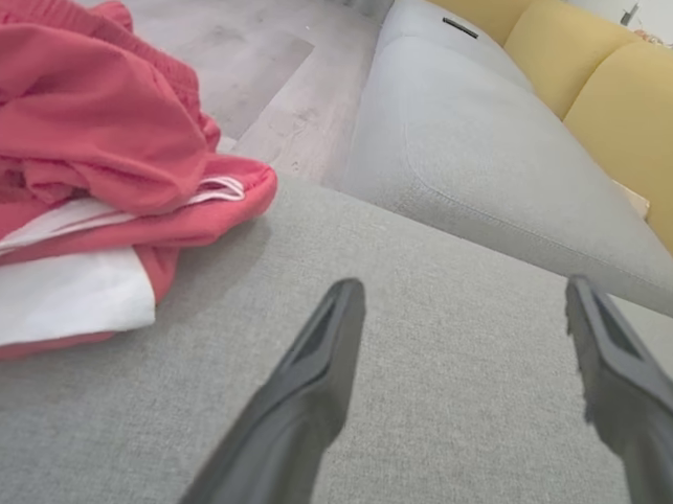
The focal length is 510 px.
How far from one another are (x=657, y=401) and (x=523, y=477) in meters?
0.221

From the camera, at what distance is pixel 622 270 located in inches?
27.17

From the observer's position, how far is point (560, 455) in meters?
0.272

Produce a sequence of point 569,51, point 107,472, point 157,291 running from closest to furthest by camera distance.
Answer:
point 107,472, point 157,291, point 569,51

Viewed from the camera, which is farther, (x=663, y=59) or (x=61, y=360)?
(x=663, y=59)

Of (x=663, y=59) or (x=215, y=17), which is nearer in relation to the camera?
(x=663, y=59)

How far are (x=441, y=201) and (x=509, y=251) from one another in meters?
0.119

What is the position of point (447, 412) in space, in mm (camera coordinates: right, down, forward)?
(60, 88, 275)

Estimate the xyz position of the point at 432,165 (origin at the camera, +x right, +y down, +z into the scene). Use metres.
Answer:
(0.133, -0.121, 0.702)

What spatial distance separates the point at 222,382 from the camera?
25.3 cm

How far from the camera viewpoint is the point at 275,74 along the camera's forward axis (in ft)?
6.089

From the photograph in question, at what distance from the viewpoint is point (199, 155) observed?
0.977ft

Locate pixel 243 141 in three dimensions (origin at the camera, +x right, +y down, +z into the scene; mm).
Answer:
(-221, -273, 1344)

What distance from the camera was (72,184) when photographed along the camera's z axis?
24.5 centimetres

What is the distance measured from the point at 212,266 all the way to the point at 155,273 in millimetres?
53

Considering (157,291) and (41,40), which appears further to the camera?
(157,291)

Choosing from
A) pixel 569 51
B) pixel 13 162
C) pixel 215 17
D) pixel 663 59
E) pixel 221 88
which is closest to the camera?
pixel 13 162

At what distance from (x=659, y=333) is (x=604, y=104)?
1167 millimetres

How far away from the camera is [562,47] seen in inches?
71.84

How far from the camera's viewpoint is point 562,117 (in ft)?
5.457

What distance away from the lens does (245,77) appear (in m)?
1.696

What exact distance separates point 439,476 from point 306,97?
167.0 centimetres

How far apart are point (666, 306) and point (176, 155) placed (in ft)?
2.444
